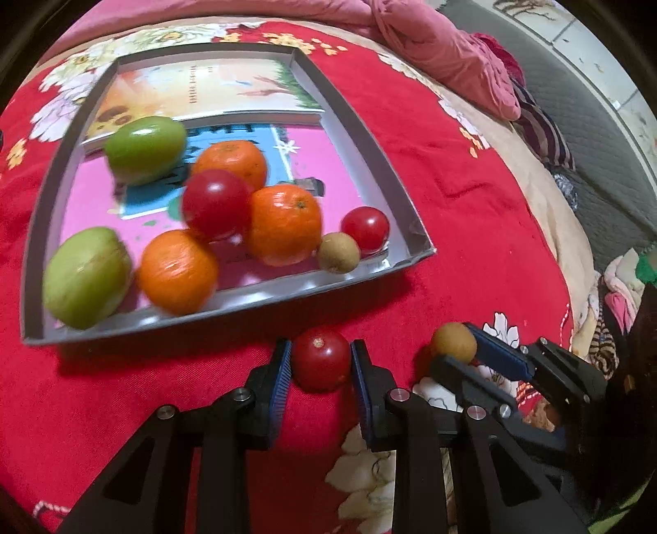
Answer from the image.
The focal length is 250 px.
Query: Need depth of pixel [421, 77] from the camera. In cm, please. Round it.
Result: 35 cm
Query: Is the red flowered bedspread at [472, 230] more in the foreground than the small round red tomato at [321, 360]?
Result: no
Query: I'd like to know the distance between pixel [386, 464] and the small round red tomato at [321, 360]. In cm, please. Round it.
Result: 8 cm
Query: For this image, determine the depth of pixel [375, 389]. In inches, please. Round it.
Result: 3 in
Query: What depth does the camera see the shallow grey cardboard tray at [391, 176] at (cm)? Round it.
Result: 16 cm
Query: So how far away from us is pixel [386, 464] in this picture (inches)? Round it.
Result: 5 in
